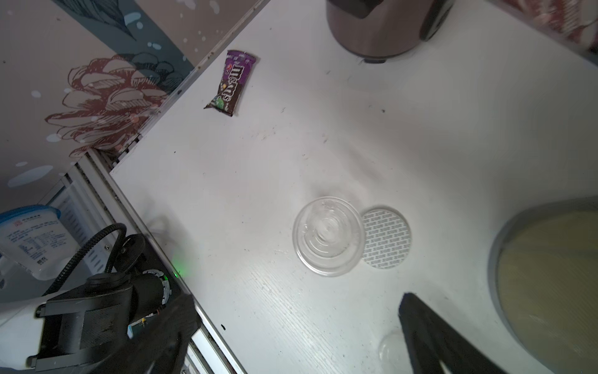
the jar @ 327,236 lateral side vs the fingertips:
right
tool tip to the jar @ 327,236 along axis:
21.2 centimeters
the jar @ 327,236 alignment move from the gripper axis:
right: 4.7 centimeters, then down: 13.8 centimeters
